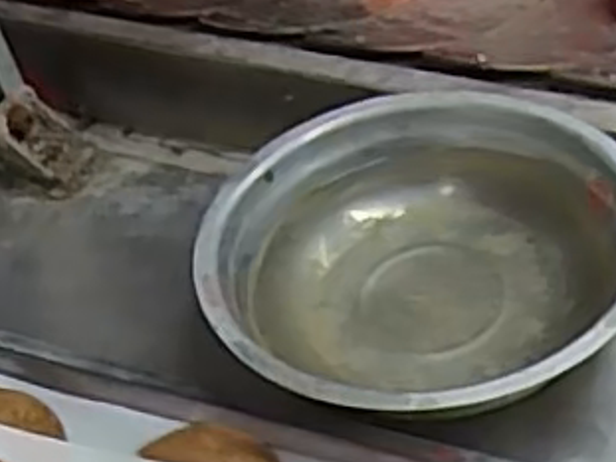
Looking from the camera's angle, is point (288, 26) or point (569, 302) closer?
point (569, 302)

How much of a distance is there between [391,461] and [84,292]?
23.8 cm

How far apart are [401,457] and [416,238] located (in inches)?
5.50

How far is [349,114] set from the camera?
57.3 centimetres

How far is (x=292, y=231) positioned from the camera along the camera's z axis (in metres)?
0.56

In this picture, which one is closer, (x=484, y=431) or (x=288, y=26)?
(x=484, y=431)

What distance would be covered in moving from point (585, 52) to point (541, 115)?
0.09 meters

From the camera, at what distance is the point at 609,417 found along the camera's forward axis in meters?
0.48

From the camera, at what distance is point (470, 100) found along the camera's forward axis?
57.0 cm

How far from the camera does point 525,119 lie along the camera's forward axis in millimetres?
551

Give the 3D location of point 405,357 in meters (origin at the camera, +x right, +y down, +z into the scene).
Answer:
(0.044, 0.057, 0.511)

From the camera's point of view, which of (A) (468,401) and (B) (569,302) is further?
(B) (569,302)

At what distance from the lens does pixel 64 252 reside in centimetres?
64.1

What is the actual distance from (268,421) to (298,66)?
0.23 m

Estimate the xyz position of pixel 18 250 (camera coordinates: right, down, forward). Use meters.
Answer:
(-0.157, 0.011, 0.643)

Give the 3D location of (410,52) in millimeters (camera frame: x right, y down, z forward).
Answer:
(58, -101, 639)

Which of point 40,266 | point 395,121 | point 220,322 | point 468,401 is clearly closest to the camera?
point 468,401

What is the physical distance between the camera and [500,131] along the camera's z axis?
1.803 ft

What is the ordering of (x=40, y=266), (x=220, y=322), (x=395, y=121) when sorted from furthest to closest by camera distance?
(x=40, y=266) → (x=395, y=121) → (x=220, y=322)

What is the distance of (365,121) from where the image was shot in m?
0.57

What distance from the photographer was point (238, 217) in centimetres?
54.4

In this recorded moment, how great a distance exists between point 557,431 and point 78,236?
0.978 feet
